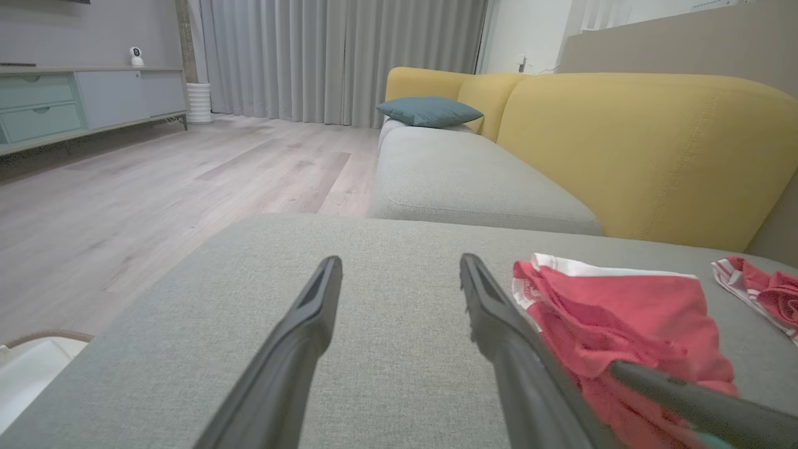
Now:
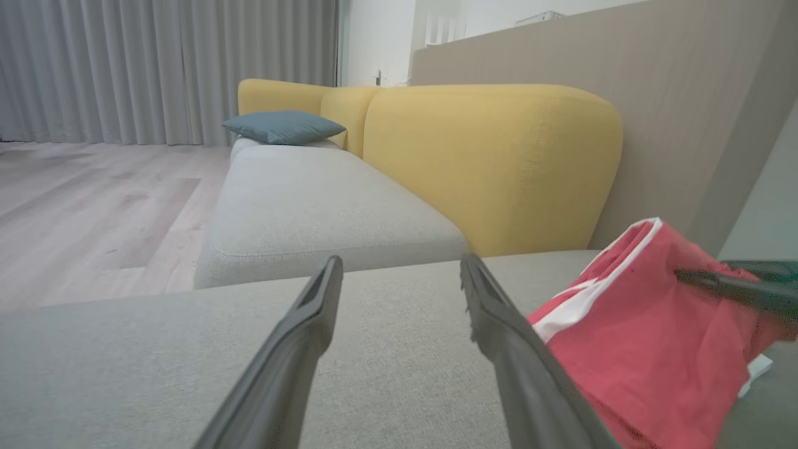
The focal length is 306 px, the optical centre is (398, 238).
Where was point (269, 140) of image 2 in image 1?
[415, 122]
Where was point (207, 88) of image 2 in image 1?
[361, 75]
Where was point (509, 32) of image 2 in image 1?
[684, 17]
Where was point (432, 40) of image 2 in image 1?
[590, 25]
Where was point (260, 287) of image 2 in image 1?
[431, 222]
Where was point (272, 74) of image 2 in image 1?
[417, 63]
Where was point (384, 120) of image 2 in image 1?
[526, 107]
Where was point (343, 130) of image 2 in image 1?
[480, 115]
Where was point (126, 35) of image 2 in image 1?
[305, 30]
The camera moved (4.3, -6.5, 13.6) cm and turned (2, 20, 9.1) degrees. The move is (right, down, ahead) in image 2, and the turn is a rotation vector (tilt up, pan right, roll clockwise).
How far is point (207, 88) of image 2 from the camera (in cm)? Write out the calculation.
Match in image 1: (361, 75)
Lens distortion: small
With the camera's turn undone = (361, 75) rotated by (-2, -20, -9.1) degrees = (216, 86)
Parallax in x = 216 - 207 = 9 px, too small to triangulate
Depth ~ 295.1 cm
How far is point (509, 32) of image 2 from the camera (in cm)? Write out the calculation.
Match in image 1: (684, 17)
Lens distortion: too large to triangulate
Depth ~ 103.1 cm
